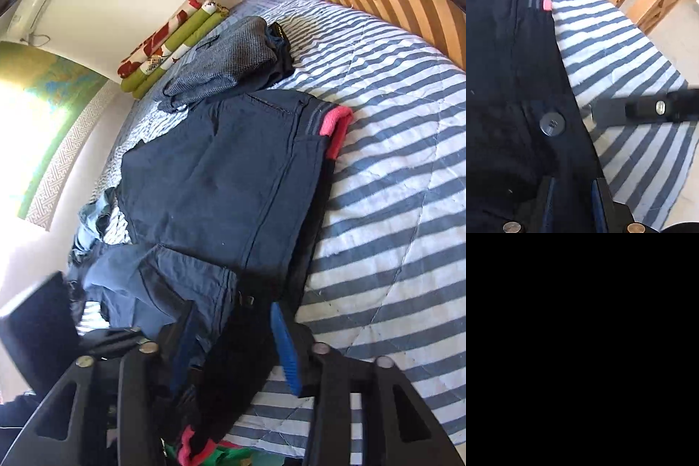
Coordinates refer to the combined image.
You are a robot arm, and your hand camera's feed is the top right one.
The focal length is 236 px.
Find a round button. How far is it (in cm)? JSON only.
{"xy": [552, 124], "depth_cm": 16.9}
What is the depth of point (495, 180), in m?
0.138
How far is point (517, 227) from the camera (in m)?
0.076
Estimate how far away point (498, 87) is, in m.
0.172
